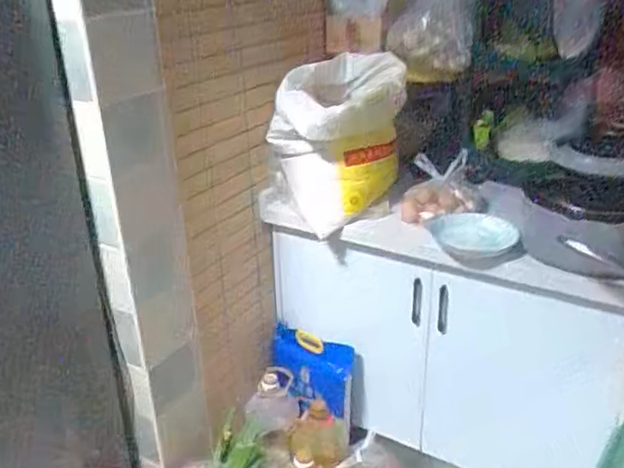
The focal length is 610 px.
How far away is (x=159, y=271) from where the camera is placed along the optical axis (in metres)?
1.307

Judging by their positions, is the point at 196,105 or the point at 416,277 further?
the point at 416,277

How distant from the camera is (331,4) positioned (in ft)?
5.648

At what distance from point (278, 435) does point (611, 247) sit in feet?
3.247

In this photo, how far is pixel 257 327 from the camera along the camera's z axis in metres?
1.786

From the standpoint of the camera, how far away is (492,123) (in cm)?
171.1

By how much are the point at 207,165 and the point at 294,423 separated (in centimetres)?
74.7

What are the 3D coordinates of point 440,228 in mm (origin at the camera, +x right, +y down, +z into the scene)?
(310, -13, 1468)

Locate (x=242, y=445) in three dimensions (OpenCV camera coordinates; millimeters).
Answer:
(-163, 492, 1413)

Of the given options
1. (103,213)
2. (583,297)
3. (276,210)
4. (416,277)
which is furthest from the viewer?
(276,210)

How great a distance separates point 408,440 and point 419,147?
854 mm

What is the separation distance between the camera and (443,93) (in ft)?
5.457

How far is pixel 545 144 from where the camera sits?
1.690m

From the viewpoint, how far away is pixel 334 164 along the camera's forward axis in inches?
62.08

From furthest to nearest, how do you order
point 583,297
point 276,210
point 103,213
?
1. point 276,210
2. point 583,297
3. point 103,213

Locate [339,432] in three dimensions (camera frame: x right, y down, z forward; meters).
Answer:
(0.074, 0.543, 1.660)

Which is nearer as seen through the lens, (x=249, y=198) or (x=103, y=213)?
(x=103, y=213)

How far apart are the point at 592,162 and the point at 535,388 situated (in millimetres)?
643

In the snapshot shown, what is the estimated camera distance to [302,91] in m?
1.468

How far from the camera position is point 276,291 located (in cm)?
176.1

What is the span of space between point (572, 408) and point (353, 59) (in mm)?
1070

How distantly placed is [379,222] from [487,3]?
64.3 centimetres

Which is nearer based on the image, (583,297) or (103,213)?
(103,213)
